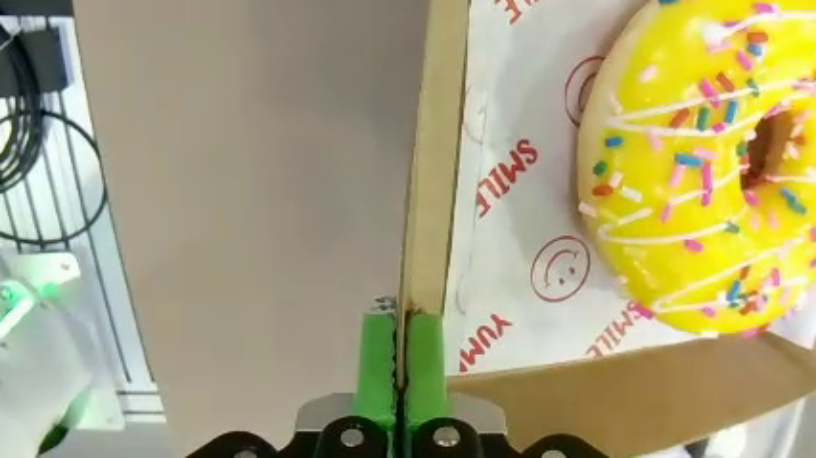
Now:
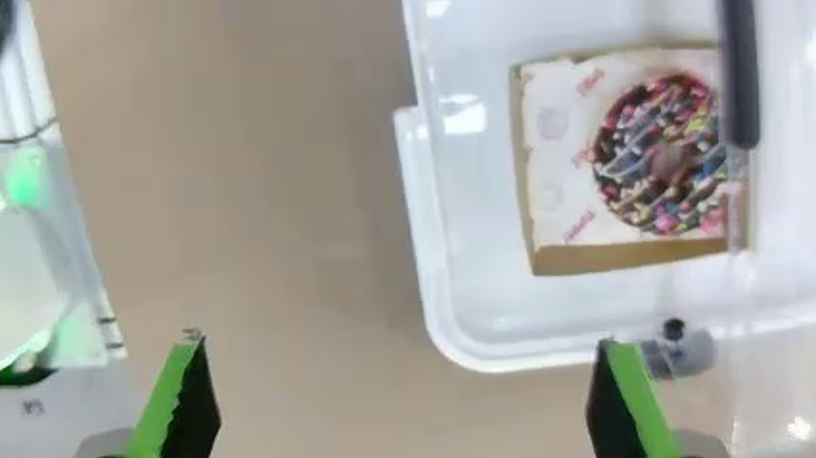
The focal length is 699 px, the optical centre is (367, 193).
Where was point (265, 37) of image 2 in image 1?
[325, 244]
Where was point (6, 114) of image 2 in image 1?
[32, 217]
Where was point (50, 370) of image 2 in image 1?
[63, 434]
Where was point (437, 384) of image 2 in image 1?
out of view
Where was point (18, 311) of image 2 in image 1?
[57, 400]
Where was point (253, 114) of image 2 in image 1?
[310, 299]
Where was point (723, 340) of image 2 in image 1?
out of view
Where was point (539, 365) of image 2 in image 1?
out of view
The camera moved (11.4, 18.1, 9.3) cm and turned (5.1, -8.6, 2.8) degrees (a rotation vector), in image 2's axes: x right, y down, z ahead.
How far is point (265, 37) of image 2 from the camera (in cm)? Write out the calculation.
Match in image 1: (325, 244)
Lens distortion: small
With the camera's turn undone = (325, 244) rotated by (-5.1, 8.6, -2.8) degrees = (434, 307)
Parallax in y = 307 - 37 = 270 px
Pixels from centre = 307 - 193 = 114 px
Depth = (focal length × move down - pixels from centre × move ahead) / parallax = (699 × 18.1 - 114 × 9.3) / 270 = (12651.9 - 1060.2) / 270 = 11591.7 / 270 = 42.9 cm
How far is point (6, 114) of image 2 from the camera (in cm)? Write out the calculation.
Match in image 1: (32, 217)
Lens distortion: too large to triangulate
Depth by eye ≈ 62.9 cm
